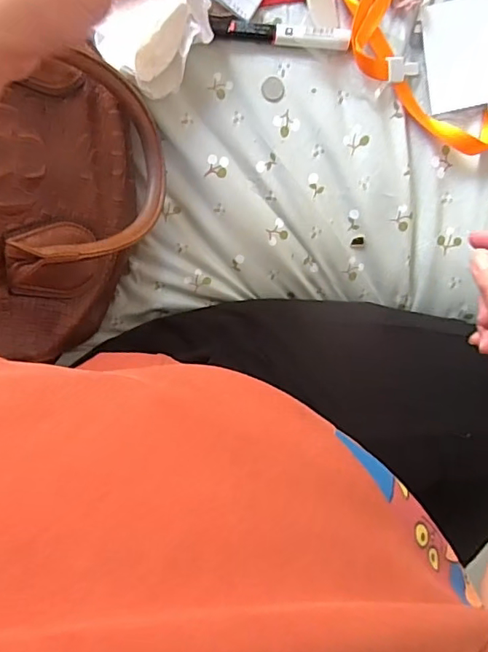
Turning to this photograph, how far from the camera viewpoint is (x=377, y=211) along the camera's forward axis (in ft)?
1.59

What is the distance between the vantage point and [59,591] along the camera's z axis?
0.12m

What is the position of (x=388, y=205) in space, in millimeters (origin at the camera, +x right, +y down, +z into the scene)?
(132, -112, 483)

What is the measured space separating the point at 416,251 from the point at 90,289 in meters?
0.31

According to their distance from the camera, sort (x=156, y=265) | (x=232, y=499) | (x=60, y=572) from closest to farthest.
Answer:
(x=60, y=572)
(x=232, y=499)
(x=156, y=265)

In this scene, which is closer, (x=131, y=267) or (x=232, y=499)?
(x=232, y=499)

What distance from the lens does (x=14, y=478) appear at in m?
0.14

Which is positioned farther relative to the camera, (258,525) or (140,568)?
(258,525)

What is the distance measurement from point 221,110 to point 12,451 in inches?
15.20

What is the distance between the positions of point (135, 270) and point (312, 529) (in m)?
0.35

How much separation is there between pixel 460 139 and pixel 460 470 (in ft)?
0.93

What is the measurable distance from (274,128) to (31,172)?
217 millimetres

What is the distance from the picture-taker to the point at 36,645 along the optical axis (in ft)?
0.33

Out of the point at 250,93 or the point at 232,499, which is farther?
the point at 250,93

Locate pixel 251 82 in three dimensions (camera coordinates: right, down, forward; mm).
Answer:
(6, -216, 452)

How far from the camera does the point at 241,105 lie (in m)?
0.46

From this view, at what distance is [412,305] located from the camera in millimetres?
529

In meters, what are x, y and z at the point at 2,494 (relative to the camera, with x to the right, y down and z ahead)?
(-0.067, 0.047, 0.137)

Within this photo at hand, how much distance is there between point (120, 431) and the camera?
6.73 inches

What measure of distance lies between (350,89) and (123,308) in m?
0.29

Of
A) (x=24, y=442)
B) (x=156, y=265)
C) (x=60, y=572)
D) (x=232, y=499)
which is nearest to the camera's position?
(x=60, y=572)

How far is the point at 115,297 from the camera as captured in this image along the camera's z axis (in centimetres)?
50.1

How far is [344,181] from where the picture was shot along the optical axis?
47.7 cm
